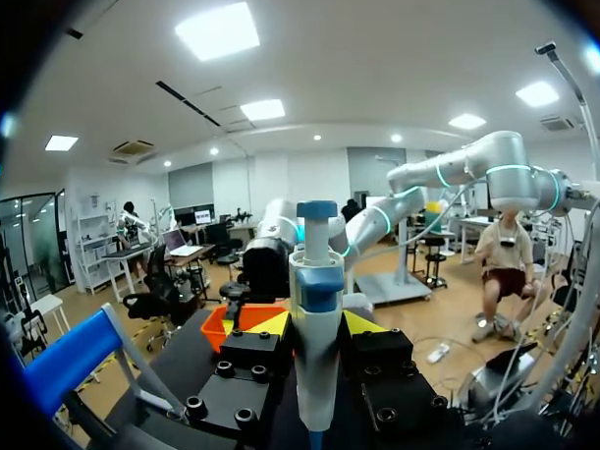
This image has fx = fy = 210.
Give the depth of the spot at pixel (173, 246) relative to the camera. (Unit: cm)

approx. 202.9 cm

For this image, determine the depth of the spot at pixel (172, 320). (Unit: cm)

approx. 188.5 cm

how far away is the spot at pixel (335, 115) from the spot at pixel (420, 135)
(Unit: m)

approx. 2.124 m

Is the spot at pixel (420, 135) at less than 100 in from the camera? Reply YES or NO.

NO

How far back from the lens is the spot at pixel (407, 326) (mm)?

approx. 1568 mm

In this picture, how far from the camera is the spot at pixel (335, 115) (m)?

approx. 3.287 m

